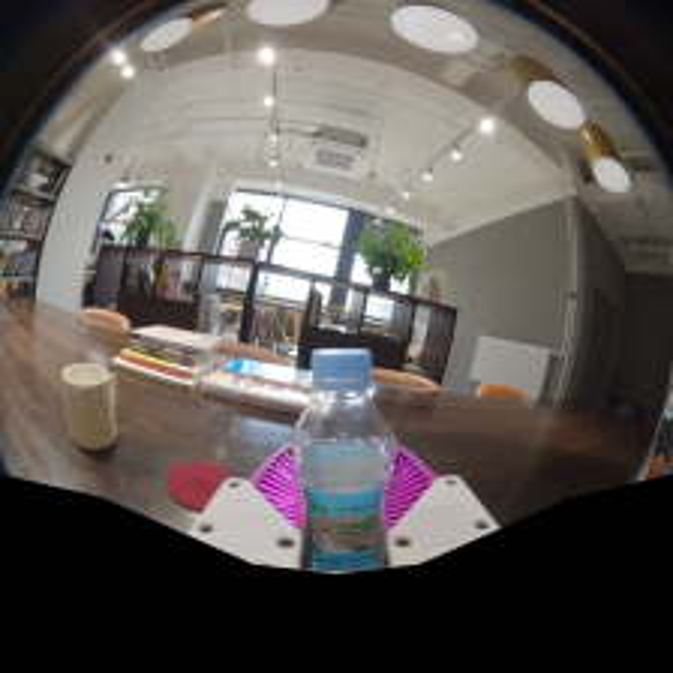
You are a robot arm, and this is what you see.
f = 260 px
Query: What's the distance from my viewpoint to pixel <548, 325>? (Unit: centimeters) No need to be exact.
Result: 245
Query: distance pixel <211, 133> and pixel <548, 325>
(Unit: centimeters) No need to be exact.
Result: 677
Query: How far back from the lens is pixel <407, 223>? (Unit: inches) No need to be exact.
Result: 251
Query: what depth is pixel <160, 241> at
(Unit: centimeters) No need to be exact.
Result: 170
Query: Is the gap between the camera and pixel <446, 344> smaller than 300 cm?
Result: yes
